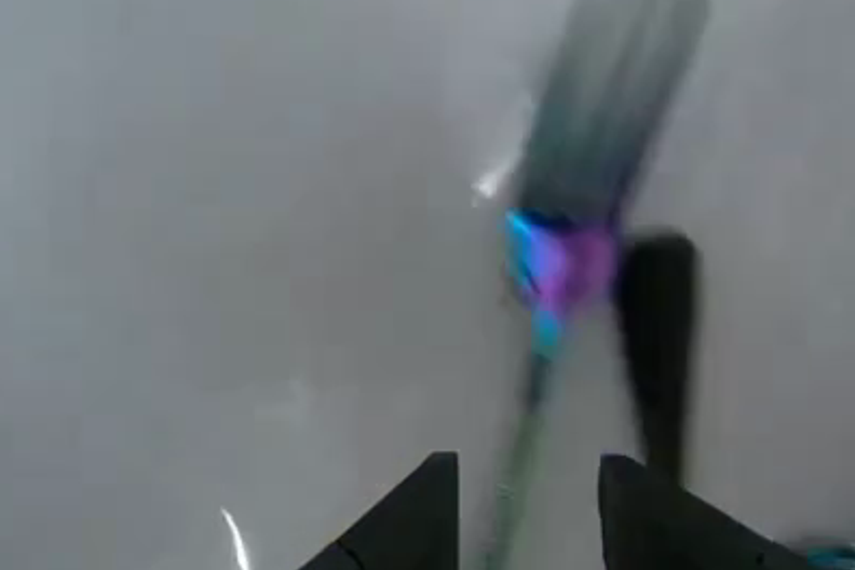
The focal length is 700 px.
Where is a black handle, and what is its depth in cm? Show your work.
Pixel: (657, 365)
Opposite edges: (627, 359), (694, 359)
Apparent size = 694 - 627 = 67 px
True size ≈ 1.6 cm
Distance from the camera = focal length * true size / apparent size = 700 * 1.6 / 67 = 16.7 cm
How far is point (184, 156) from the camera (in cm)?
14.1
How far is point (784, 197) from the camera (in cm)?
15.7
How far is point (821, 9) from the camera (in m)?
0.148
